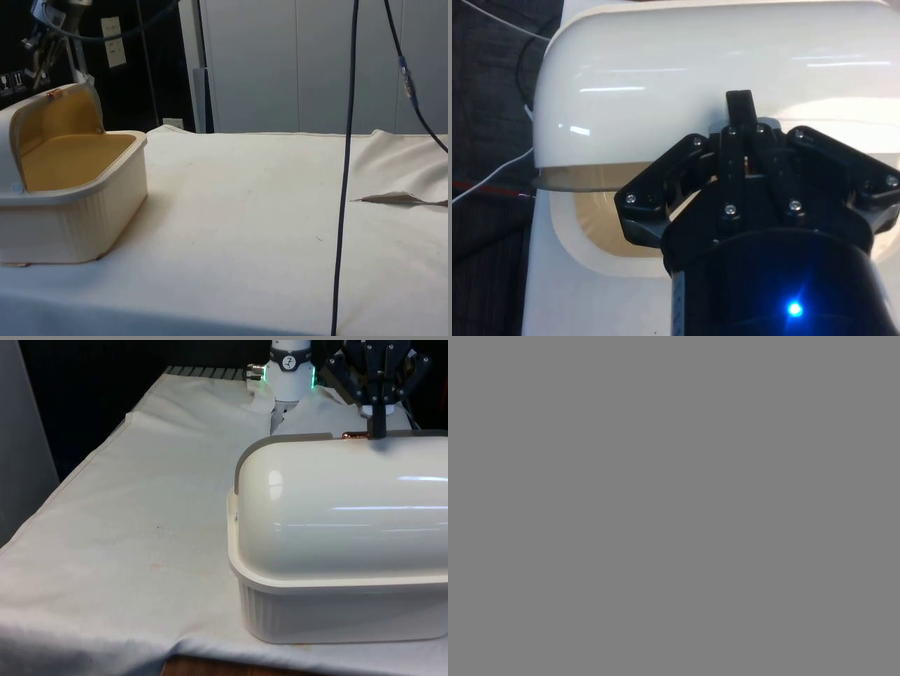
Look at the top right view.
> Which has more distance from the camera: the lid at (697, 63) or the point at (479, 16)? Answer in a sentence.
As for the point at (479, 16) and the lid at (697, 63), the farther away is the point at (479, 16).
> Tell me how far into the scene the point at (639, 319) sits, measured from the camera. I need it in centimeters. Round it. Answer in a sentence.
The camera sees the point at (639, 319) at a depth of 57 cm.
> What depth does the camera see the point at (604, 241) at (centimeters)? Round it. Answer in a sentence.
The camera sees the point at (604, 241) at a depth of 44 cm.
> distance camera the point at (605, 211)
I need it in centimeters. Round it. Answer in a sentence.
Along the camera's viewing axis, the point at (605, 211) is 50 cm out.
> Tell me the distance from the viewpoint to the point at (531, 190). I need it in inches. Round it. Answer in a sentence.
The point at (531, 190) has a depth from the camera of 54 in.
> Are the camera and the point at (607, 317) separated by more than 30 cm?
yep
